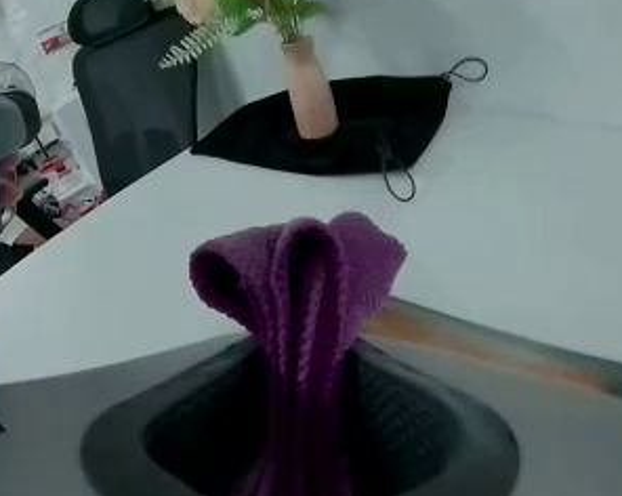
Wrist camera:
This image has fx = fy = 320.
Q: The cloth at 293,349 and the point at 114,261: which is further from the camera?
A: The point at 114,261 is the more distant one.
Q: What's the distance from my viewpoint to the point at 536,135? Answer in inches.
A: Close to 11.6 in.
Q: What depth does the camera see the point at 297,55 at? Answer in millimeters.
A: 327 mm from the camera.
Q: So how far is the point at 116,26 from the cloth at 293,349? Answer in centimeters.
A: It's about 91.1 cm.
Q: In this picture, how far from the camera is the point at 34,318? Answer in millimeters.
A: Around 270 mm.
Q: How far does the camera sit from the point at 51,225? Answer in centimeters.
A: About 78.6 cm.
